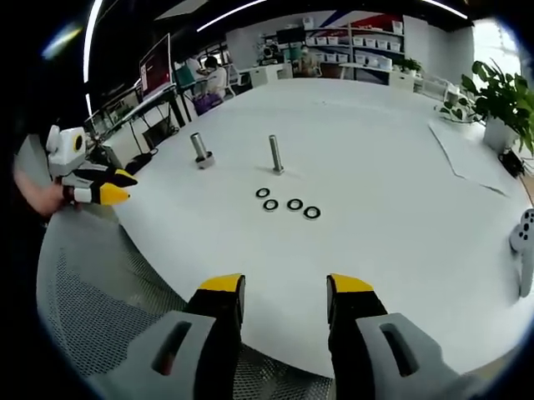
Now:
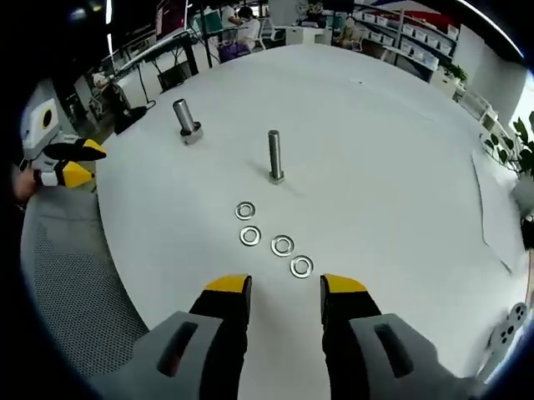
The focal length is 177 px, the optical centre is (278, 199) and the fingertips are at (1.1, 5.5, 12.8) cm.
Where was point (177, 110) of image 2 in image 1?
[194, 141]
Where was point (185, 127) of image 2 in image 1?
[200, 154]
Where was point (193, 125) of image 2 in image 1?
[206, 153]
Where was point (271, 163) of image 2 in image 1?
[273, 159]
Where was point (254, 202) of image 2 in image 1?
[267, 187]
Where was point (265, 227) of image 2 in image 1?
[280, 198]
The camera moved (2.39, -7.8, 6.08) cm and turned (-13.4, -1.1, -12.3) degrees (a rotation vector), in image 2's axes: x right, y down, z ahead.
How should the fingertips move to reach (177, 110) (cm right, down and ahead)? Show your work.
Same point in image 1: (194, 141)
Lens distortion: too large to triangulate
Depth by eye ~ 18.5 cm
Right of the camera ~ -13.4 cm
Down from the camera ~ -11.9 cm
From the fingertips = (right, down, depth) - fingertips = (-13.4, -11.9, 18.5) - (1.1, 5.5, 12.8) = (-14.5, -17.4, 5.7) cm
Between the fingers? no
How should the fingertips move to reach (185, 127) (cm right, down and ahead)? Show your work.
Same point in image 1: (200, 154)
Lens distortion: too large to triangulate
Depth by eye ~ 21.1 cm
Right of the camera ~ -13.2 cm
Down from the camera ~ -10.4 cm
From the fingertips = (right, down, depth) - fingertips = (-13.2, -10.4, 21.1) - (1.1, 5.5, 12.8) = (-14.3, -15.9, 8.3) cm
Between the fingers? no
